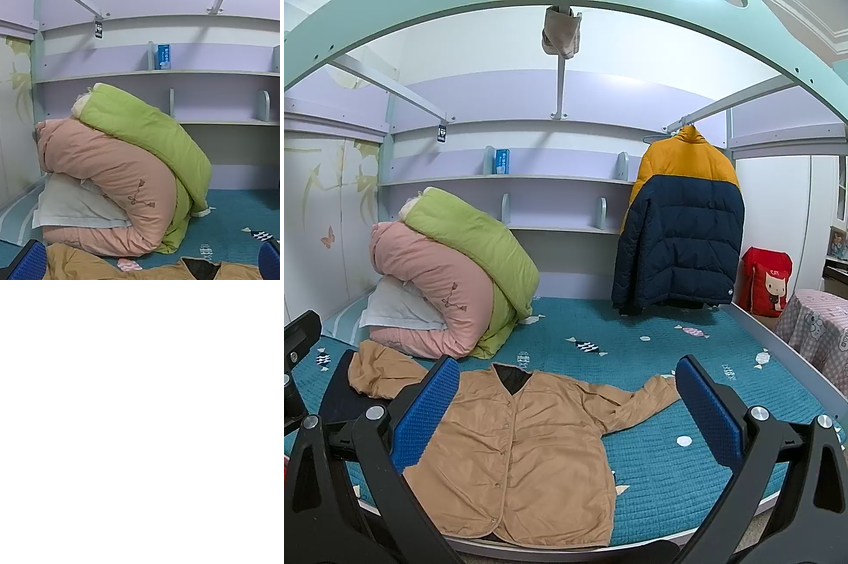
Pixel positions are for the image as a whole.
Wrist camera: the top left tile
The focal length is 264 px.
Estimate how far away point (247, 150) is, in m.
1.331
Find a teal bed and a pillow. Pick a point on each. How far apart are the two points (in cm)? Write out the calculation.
Teal bed: at (260, 235), depth: about 96.1 cm
Pillow: at (67, 209), depth: about 87.6 cm
Difference across the image: about 73.2 cm
Depth difference = 96.1 - 87.6 = 8.5 cm
Distance = sqrt(difference across the image^2 + depth difference^2) = sqrt(73.2^2 + 8.5^2) = 73.7 cm
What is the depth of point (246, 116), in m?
1.233
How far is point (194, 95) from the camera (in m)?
1.245
